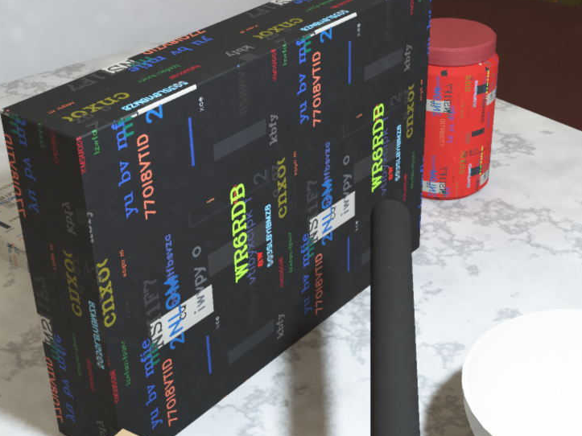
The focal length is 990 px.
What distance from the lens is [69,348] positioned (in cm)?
52.6

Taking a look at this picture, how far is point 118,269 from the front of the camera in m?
0.490

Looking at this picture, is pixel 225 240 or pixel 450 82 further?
pixel 450 82

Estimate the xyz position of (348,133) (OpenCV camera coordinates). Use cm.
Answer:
(3.5, -5.2, 61.6)

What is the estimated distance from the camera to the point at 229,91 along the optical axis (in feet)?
1.688

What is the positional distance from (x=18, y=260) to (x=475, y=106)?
360 mm

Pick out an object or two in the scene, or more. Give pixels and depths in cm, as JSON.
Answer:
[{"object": "jar", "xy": [459, 108], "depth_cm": 75.5}, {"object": "box", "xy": [216, 198], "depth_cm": 53.3}]

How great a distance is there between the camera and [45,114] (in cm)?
46.6

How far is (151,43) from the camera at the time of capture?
1136 mm

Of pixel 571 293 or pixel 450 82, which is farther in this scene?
pixel 450 82

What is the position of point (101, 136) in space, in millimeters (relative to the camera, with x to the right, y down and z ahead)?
(-87, -37, 453)

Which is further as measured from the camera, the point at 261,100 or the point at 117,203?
the point at 261,100

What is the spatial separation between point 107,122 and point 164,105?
35 millimetres

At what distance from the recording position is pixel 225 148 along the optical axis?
52.6 centimetres

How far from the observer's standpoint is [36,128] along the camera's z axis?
1.507 feet

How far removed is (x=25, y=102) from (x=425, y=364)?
0.295 m

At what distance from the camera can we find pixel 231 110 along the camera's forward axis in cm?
52.1

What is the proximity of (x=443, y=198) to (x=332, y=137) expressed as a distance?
8.58 inches
